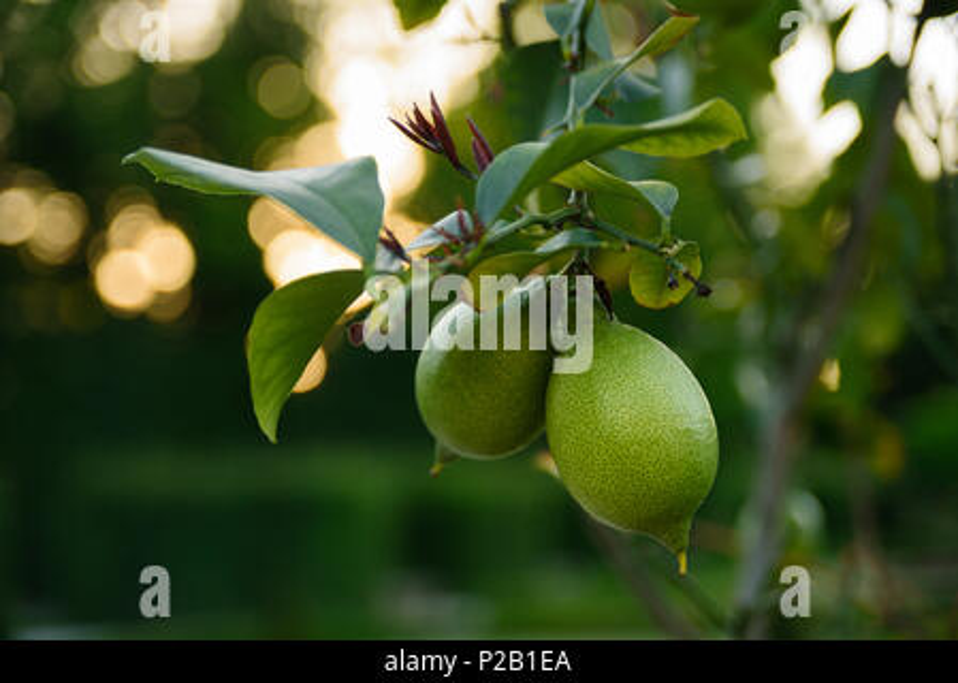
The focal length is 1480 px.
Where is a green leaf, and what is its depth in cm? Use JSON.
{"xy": [600, 139], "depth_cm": 37.9}
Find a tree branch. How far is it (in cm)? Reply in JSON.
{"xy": [809, 361], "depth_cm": 69.5}
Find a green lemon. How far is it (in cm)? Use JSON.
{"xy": [634, 436], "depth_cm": 43.7}
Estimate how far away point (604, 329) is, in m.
0.458
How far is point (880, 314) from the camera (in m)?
0.897
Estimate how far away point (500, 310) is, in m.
0.461
